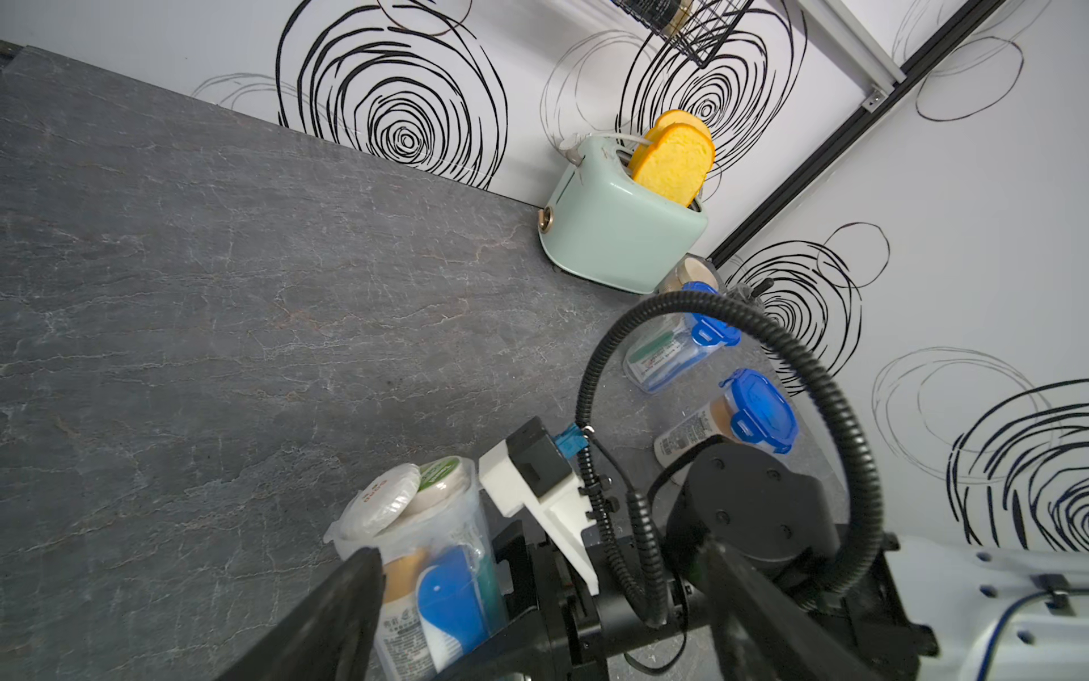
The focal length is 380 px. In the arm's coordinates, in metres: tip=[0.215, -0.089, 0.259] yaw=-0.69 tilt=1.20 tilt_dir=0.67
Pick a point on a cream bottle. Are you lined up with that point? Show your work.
Cream bottle: pixel (404, 625)
Going straight down, the gripper lands at: (371, 632)
Error right in the picture ≈ -0.002 m
Error up in the picture ≈ -0.004 m
Picture right, in the arm's axes = (cos(yaw), sin(yaw)) = (cos(-0.69), sin(-0.69)) = (0.771, -0.637)
Picture up, in the arm's axes = (-sin(yaw), cos(yaw)) = (0.637, 0.771)
Move = error right × picture right + error up × picture up = -0.002 × (0.771, -0.637) + (-0.004) × (0.637, 0.771) = (-0.004, -0.002) m
Goal = tip + move = (0.215, -0.089) + (-0.004, -0.002) = (0.211, -0.091) m
Distance to move = √((-0.004)² + (-0.002)²) = 0.004 m
Lined up (within 0.02 m)? 0.004 < 0.02, so yes
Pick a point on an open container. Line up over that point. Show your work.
Open container: pixel (465, 518)
Going straight down, the gripper lands at: (371, 632)
Error right in the picture ≈ 0.016 m
Error up in the picture ≈ 0.039 m
Picture right, in the arm's axes = (cos(yaw), sin(yaw)) = (cos(-0.69), sin(-0.69)) = (0.771, -0.637)
Picture up, in the arm's axes = (-sin(yaw), cos(yaw)) = (0.637, 0.771)
Move = error right × picture right + error up × picture up = 0.016 × (0.771, -0.637) + 0.039 × (0.637, 0.771) = (0.037, 0.020) m
Goal = tip + move = (0.215, -0.089) + (0.037, 0.020) = (0.252, -0.069) m
Distance to move = √(0.037² + 0.020²) = 0.042 m
Already lined up (within 0.02 m)? 0.042 ≥ 0.02, so no
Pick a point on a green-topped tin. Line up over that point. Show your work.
Green-topped tin: pixel (442, 471)
Going straight down, the gripper lands at: (371, 632)
Error right in the picture ≈ -0.001 m
Error up in the picture ≈ 0.060 m
Picture right, in the arm's axes = (cos(yaw), sin(yaw)) = (cos(-0.69), sin(-0.69)) = (0.771, -0.637)
Picture up, in the arm's axes = (-sin(yaw), cos(yaw)) = (0.637, 0.771)
Move = error right × picture right + error up × picture up = -0.001 × (0.771, -0.637) + 0.060 × (0.637, 0.771) = (0.037, 0.047) m
Goal = tip + move = (0.215, -0.089) + (0.037, 0.047) = (0.252, -0.042) m
Distance to move = √(0.037² + 0.047²) = 0.060 m
Already lined up (within 0.02 m)? 0.060 ≥ 0.02, so no
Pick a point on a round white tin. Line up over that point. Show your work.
Round white tin: pixel (382, 501)
Going straight down, the gripper lands at: (371, 632)
Error right in the picture ≈ -0.028 m, ignoring height (the point only appears right of the landing spot because of the viewpoint)
Error up in the picture ≈ 0.040 m
Picture right, in the arm's axes = (cos(yaw), sin(yaw)) = (cos(-0.69), sin(-0.69)) = (0.771, -0.637)
Picture up, in the arm's axes = (-sin(yaw), cos(yaw)) = (0.637, 0.771)
Move = error right × picture right + error up × picture up = -0.028 × (0.771, -0.637) + 0.040 × (0.637, 0.771) = (0.004, 0.049) m
Goal = tip + move = (0.215, -0.089) + (0.004, 0.049) = (0.219, -0.040) m
Distance to move = √(0.004² + 0.049²) = 0.049 m
Already lined up (within 0.02 m)? 0.049 ≥ 0.02, so no
